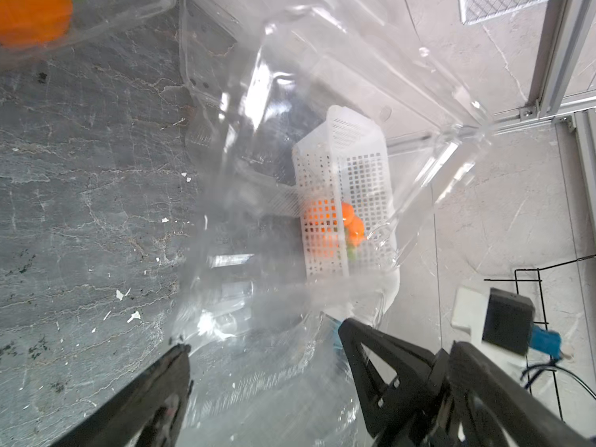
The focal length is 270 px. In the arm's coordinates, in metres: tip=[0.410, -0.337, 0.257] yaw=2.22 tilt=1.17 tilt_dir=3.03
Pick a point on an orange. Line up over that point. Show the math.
Orange: at (23, 14)
Spot straight below the gripper: (72, 322)
Gap right in the picture ≈ -0.076 m
Gap up in the picture ≈ 0.182 m
Picture right, in the arm's axes = (cos(yaw), sin(yaw)) = (cos(2.22), sin(2.22)) = (-0.605, 0.797)
Picture up, in the arm's axes = (-sin(yaw), cos(yaw)) = (-0.797, -0.605)
Move = gap right × picture right + gap up × picture up = -0.076 × (-0.605, 0.797) + 0.182 × (-0.797, -0.605) = (-0.099, -0.171) m
New position = tip + move = (0.410, -0.337) + (-0.099, -0.171) = (0.311, -0.508) m
Length of the move = √((-0.099)² + (-0.171)²) = 0.198 m
Lined up already (within 0.02 m)? 0.198 ≥ 0.02, so no
